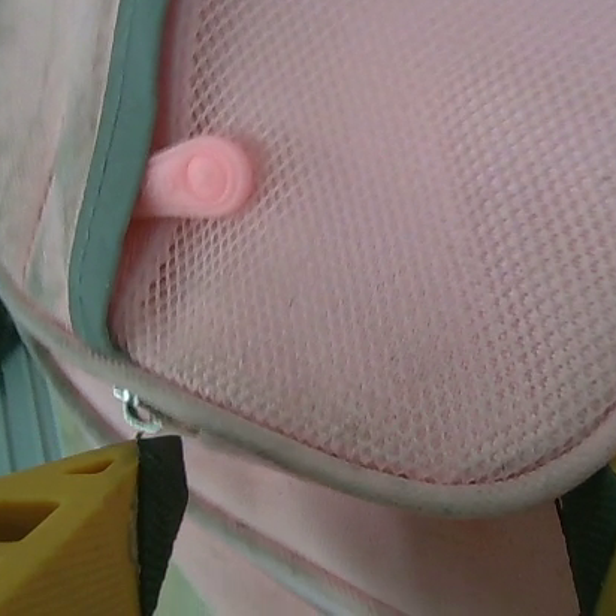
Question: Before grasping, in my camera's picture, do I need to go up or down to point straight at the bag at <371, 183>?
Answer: up

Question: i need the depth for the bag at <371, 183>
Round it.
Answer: around 9 cm

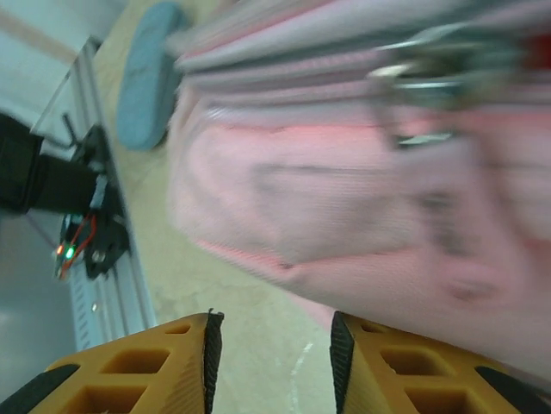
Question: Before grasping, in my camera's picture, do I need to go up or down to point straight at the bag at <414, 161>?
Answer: up

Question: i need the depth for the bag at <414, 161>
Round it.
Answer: around 7 cm

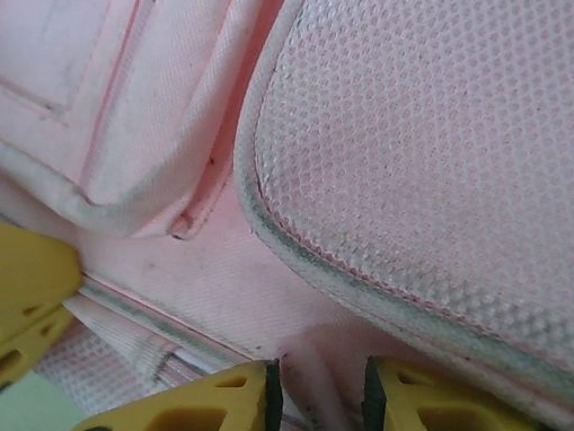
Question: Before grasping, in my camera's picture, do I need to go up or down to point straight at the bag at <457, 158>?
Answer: up

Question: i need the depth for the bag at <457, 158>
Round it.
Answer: around 7 cm

